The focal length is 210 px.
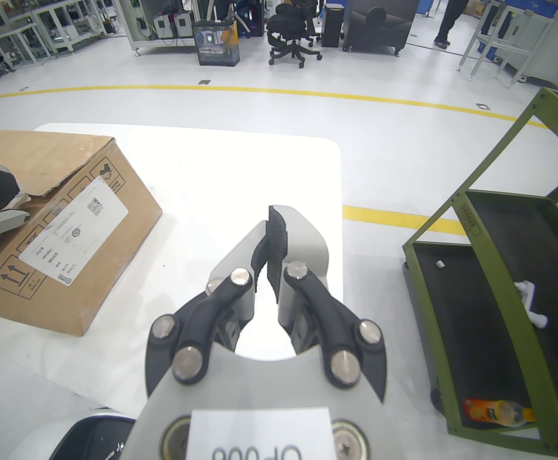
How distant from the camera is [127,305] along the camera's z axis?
0.32 meters

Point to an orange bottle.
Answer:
[496, 412]

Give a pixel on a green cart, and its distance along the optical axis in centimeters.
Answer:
(480, 244), 54.5 centimeters

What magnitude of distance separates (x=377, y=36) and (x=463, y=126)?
1856 millimetres

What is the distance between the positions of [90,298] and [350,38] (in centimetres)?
377.1

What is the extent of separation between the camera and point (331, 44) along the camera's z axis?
2859mm

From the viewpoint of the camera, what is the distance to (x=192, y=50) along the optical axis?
291.5 cm

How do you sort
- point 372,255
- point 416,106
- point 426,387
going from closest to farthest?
point 426,387 → point 372,255 → point 416,106

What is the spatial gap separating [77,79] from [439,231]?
4.12 m

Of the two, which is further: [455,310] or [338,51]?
[338,51]

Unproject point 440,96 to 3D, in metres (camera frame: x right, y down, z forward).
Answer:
(1.801, -1.318, 2.042)

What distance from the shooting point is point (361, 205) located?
1204 mm

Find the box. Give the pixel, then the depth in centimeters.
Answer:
(74, 208), 25.1 centimeters

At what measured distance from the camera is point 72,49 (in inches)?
126.32

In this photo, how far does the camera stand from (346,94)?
6.664 feet

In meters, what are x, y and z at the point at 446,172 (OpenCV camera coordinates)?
(1.220, -0.341, 1.371)

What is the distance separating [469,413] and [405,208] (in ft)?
3.10

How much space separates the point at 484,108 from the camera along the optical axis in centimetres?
193.5

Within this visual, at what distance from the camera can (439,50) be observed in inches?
118.34

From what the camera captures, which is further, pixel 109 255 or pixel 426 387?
pixel 426 387
